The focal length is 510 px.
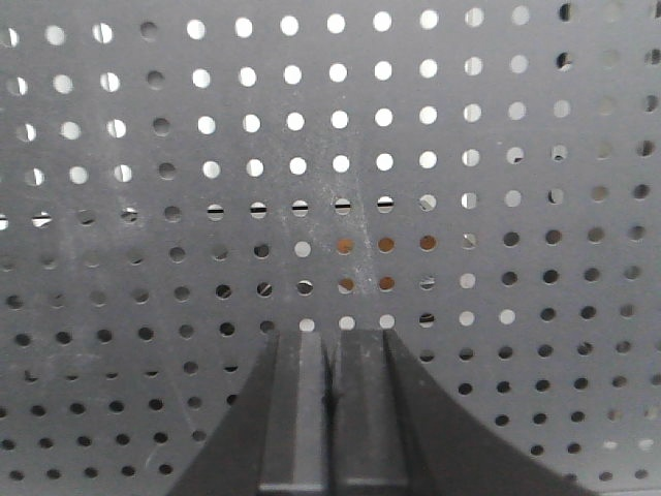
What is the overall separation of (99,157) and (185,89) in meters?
0.040

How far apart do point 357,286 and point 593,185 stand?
9.5 centimetres

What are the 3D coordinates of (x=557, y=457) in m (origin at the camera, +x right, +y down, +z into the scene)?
(0.097, 0.097, 0.222)

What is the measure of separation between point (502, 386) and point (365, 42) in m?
0.147

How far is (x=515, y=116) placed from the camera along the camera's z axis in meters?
0.183

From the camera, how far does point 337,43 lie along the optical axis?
0.578ft

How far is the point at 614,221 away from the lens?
0.196 metres

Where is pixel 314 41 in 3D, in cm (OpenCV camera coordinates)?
(-0.5, -6.5, 17.6)

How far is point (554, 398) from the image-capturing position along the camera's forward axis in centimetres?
21.3

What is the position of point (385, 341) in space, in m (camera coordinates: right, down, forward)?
(0.011, 0.022, 0.105)

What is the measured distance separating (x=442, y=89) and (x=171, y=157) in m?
0.098

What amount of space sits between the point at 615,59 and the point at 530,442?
15.5 centimetres

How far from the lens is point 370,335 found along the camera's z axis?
108 millimetres

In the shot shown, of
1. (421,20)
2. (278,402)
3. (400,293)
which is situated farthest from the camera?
(400,293)

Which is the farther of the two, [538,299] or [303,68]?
[538,299]

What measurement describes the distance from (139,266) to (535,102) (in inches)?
6.14

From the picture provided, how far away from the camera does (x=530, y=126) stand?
0.184m

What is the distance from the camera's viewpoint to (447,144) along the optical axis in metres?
0.184

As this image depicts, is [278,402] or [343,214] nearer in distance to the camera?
[278,402]

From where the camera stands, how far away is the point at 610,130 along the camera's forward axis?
187 mm

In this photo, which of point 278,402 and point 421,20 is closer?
point 278,402

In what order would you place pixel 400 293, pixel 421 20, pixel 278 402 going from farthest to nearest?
1. pixel 400 293
2. pixel 421 20
3. pixel 278 402

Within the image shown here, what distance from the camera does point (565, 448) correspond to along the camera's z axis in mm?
221
